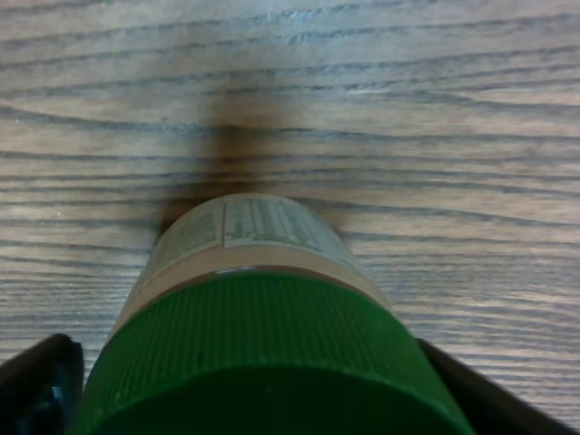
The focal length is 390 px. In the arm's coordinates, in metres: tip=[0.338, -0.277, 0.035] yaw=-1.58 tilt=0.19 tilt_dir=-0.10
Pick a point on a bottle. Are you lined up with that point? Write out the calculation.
Bottle: at (249, 242)
Spot straight below the gripper: (233, 284)
Offset right in the image ≈ 0.003 m
Offset up in the image ≈ 0.029 m
Image right, in the arm's axes = (cos(yaw), sin(yaw)) = (cos(-1.58), sin(-1.58)) = (-0.009, -1.000)
Image up, in the arm's axes = (-sin(yaw), cos(yaw)) = (1.000, -0.009)
Move = offset right * image right + offset up * image up = 0.003 * (-0.009, -1.000) + 0.029 * (1.000, -0.009) = (0.029, -0.003) m
Target = tip + move = (0.338, -0.277) + (0.029, -0.003) = (0.367, -0.280) m
Length of the move = sqrt(0.029^2 + (-0.003)^2) = 0.029 m
Lined up (within 0.02 m)? 0.029 >= 0.02, so no
